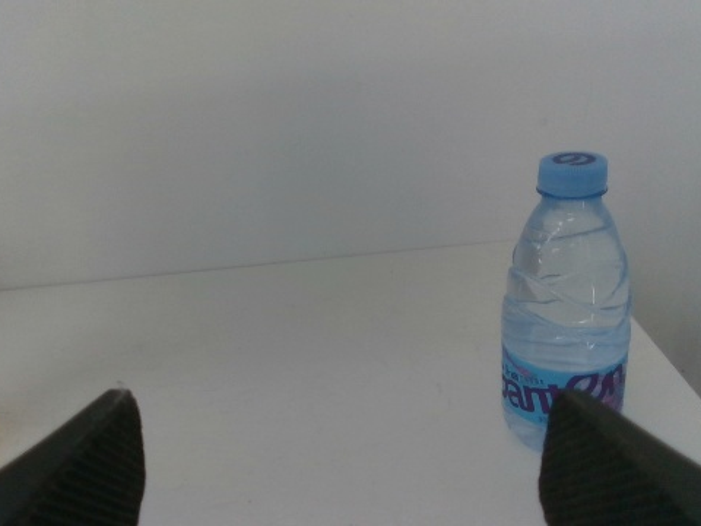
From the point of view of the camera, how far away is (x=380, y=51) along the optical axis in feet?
1.88

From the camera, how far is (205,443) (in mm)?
409

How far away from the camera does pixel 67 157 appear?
59.2 cm

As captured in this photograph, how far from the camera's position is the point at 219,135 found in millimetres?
592

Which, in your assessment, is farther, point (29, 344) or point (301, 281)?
point (301, 281)

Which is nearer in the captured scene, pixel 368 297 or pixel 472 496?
pixel 472 496

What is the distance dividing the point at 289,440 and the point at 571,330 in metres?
0.18

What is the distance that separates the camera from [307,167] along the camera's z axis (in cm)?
61.1

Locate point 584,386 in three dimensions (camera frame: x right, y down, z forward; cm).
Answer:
(12.1, 6.4, 35.3)

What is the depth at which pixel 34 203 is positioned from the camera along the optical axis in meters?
0.61

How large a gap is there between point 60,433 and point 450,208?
0.56 meters

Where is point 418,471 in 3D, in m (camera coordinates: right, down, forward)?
(0.038, 0.117, 0.376)

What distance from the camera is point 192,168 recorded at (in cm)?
60.4

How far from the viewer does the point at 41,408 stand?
1.506 feet

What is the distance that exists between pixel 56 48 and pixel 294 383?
354mm

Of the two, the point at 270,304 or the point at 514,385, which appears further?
the point at 270,304

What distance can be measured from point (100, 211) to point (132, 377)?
8.00 inches

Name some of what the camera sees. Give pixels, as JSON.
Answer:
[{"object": "water bottle", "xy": [568, 300]}]
